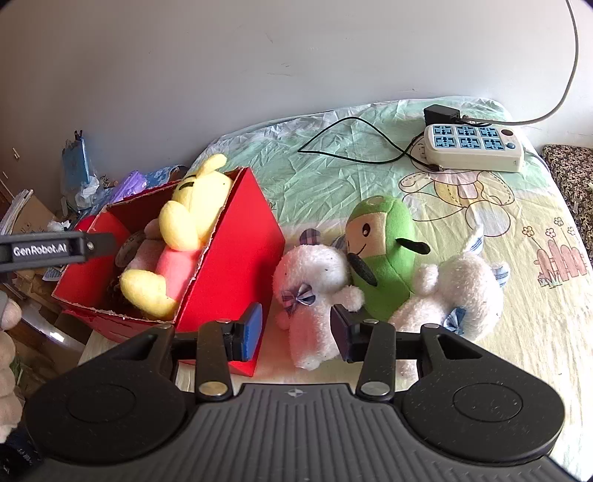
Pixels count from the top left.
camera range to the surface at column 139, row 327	20.9 cm
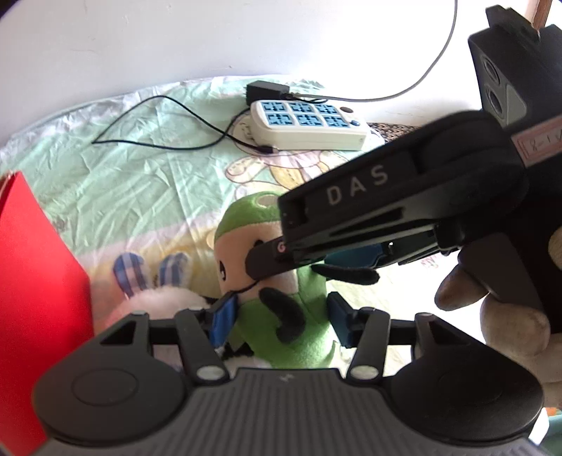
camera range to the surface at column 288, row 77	49.8 cm
